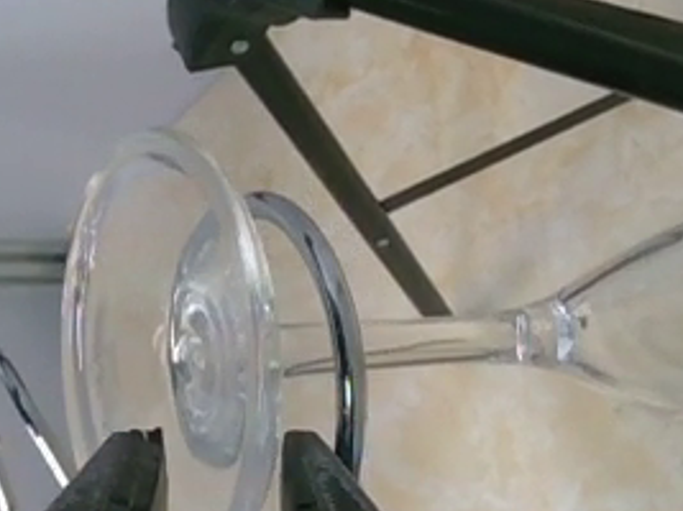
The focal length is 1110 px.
pixel x=418, y=136 z-depth (millimeters): 610
depth at pixel x=384, y=387 (millimeters): 623
pixel x=469, y=425 depth value (millimeters): 576
